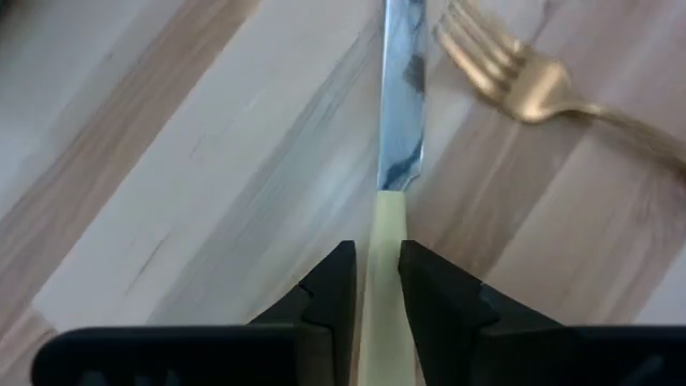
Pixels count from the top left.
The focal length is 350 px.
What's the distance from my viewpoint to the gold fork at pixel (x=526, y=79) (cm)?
Roughly 12.4 centimeters from the viewpoint.

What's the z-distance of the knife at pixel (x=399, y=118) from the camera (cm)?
It's roughly 12.6 centimeters from the lens.

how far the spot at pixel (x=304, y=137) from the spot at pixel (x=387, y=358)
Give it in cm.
Somewhere around 8.4 centimeters.

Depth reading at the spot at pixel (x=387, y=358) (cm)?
Roughly 11.6 centimeters.

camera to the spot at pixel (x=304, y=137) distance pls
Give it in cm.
Somewhere near 13.2 centimeters.

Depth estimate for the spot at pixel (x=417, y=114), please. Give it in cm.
Looks like 12.6 centimeters.

